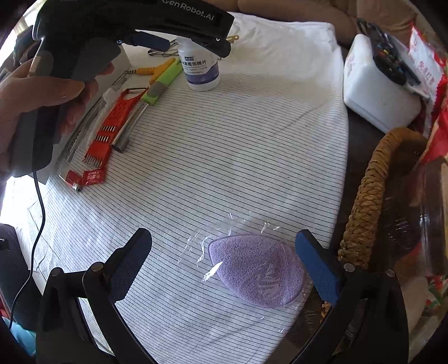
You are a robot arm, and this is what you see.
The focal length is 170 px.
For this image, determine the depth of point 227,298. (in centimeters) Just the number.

13.7

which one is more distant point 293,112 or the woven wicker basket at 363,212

point 293,112

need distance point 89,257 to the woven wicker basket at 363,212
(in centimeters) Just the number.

28.6

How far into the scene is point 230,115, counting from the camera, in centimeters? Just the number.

20.6

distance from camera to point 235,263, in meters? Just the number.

0.133

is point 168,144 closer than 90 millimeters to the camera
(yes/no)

no

